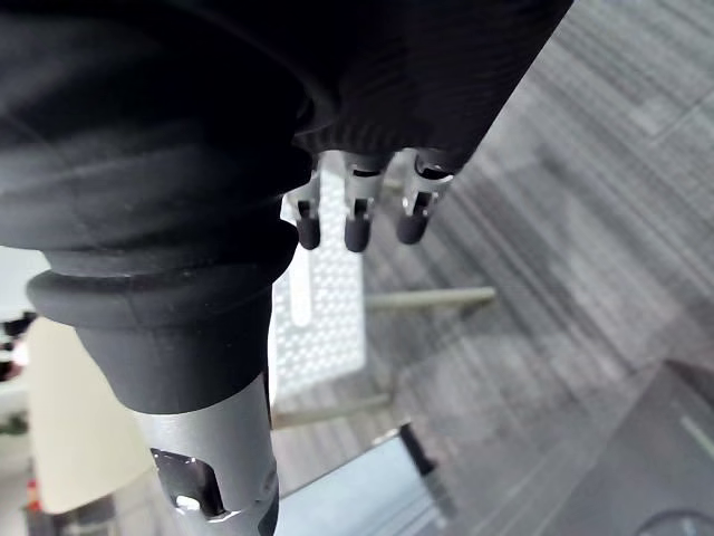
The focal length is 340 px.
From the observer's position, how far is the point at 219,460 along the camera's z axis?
0.224 feet

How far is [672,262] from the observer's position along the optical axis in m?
0.489

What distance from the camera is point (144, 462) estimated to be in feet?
1.723

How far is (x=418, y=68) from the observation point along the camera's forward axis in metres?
0.066

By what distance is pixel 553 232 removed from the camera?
1.986 ft

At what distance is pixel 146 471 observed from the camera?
51.7 centimetres

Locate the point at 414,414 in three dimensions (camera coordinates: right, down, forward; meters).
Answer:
(0.180, 0.355, 0.910)

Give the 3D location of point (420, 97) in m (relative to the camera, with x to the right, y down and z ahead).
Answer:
(0.016, -0.040, 0.073)

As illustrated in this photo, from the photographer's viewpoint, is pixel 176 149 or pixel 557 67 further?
pixel 557 67

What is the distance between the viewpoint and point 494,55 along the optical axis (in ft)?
0.212

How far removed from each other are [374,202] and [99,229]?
5.11 inches

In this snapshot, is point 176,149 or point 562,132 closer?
point 176,149

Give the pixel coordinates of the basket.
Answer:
[324, 302]

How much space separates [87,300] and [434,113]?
0.258 feet

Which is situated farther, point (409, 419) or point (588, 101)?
point (409, 419)

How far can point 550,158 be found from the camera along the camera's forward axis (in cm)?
59.7

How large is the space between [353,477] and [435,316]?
40.2 centimetres

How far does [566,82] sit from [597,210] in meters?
0.227
